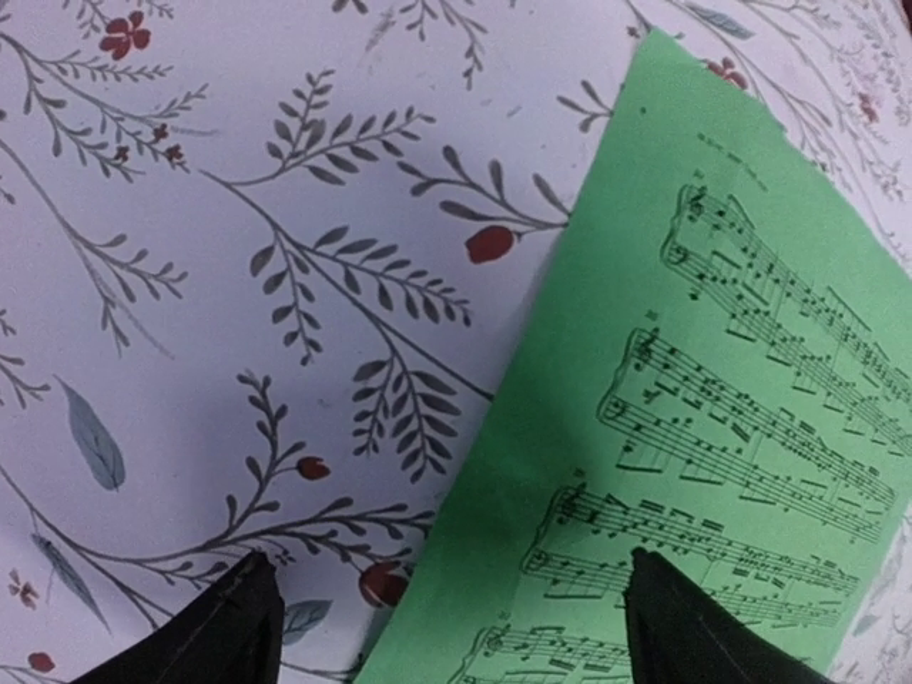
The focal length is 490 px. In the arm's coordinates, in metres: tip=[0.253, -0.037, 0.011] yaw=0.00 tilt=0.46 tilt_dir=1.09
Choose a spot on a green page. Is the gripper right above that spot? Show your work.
Green page: at (704, 399)
Going straight down, the gripper lands at: (445, 563)
Offset right in the image ≈ 0.070 m
Offset up in the image ≈ 0.034 m
Image right, in the arm's axes = (cos(yaw), sin(yaw)) = (cos(0.00), sin(0.00)) = (1.000, 0.000)
Image up, in the arm's axes = (-sin(yaw), cos(yaw)) = (0.000, 1.000)
Move = offset right * image right + offset up * image up = 0.070 * (1.000, 0.000) + 0.034 * (0.000, 1.000) = (0.070, 0.034) m
Goal = tip + move = (0.253, -0.037) + (0.070, 0.034) = (0.323, -0.003) m
Length of the move = sqrt(0.070^2 + 0.034^2) = 0.078 m
Lined up (within 0.02 m)? 0.078 >= 0.02, so no
